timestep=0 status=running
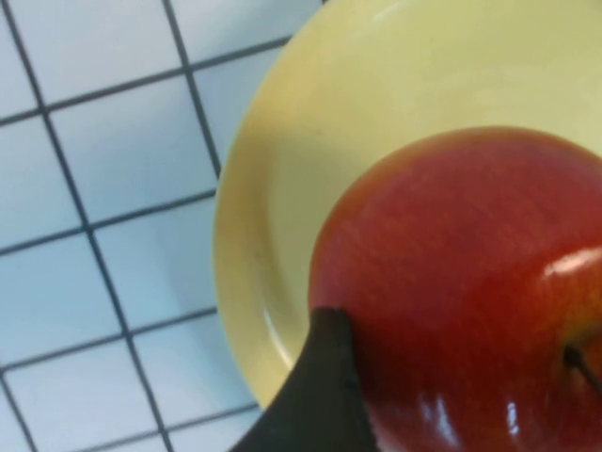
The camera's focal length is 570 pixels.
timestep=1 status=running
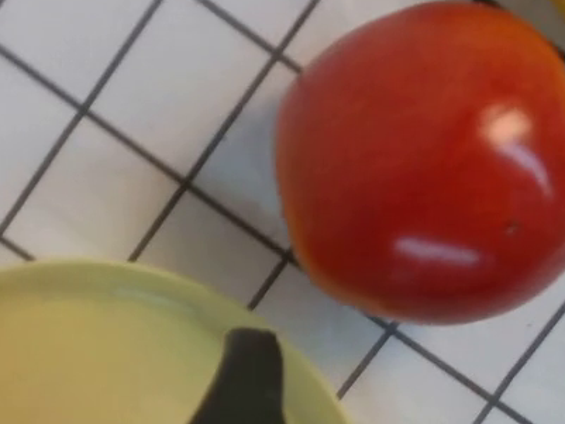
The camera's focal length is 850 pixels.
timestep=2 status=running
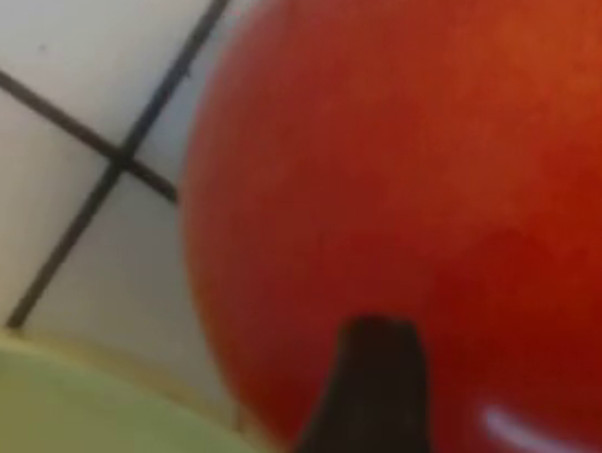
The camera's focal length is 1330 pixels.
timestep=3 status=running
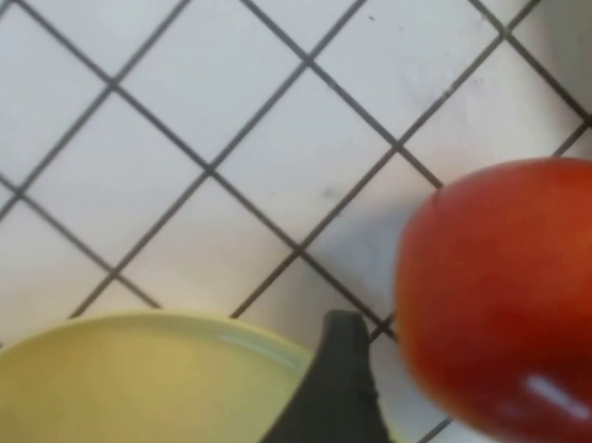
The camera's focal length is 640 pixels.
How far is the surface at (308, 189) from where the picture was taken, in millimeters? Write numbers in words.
two hundred twelve millimetres
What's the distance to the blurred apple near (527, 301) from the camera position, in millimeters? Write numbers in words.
one hundred thirty-seven millimetres
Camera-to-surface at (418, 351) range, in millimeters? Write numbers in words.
one hundred fifty-two millimetres
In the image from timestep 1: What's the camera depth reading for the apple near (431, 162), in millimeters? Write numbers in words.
one hundred ninety-three millimetres
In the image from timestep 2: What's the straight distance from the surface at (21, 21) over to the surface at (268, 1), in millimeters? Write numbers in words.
sixty-eight millimetres
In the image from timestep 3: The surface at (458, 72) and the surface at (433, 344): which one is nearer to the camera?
the surface at (433, 344)
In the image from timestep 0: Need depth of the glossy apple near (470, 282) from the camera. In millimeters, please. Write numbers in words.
ninety-one millimetres
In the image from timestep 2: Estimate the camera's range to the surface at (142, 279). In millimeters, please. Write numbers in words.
two hundred nineteen millimetres
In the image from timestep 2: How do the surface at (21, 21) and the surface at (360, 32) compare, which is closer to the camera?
the surface at (360, 32)
